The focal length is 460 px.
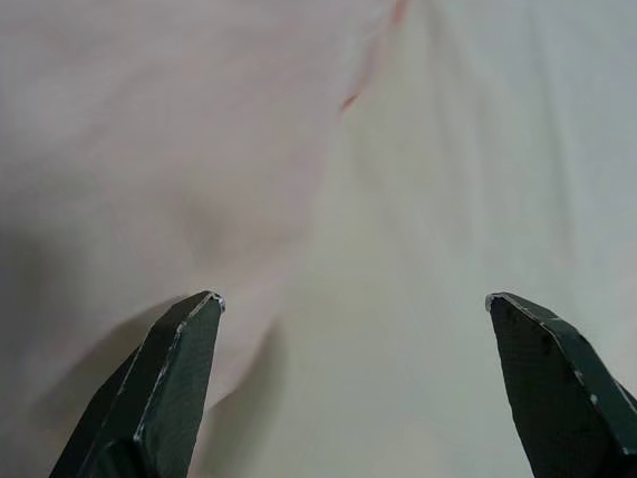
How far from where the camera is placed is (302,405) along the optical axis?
167mm

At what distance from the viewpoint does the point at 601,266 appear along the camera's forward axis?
0.249 metres

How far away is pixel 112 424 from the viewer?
67 millimetres

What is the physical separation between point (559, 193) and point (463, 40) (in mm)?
152

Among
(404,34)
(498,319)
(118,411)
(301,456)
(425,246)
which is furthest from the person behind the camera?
(404,34)

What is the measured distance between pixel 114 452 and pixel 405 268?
16.0cm

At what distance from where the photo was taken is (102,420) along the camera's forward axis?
67mm

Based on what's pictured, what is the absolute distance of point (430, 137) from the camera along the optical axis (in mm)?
269

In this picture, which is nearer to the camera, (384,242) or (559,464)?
(559,464)

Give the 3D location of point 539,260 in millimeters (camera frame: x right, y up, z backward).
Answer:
(117, -12, -237)

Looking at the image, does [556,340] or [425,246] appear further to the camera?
[425,246]

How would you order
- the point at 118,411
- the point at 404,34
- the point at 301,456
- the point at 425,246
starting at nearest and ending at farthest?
1. the point at 118,411
2. the point at 301,456
3. the point at 425,246
4. the point at 404,34

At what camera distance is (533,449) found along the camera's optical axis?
8.3 cm

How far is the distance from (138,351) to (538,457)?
0.075 meters

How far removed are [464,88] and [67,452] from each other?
0.314 m

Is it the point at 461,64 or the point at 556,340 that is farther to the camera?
the point at 461,64

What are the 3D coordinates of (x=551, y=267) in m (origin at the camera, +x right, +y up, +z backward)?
(0.124, -0.015, -0.237)

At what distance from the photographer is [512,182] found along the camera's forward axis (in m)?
0.268

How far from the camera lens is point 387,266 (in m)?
0.206

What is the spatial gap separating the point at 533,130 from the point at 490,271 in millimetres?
143

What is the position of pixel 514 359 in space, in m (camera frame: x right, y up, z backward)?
(0.042, -0.026, -0.095)

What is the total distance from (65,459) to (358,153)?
20.4 cm

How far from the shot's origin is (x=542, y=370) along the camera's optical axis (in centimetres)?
8.3
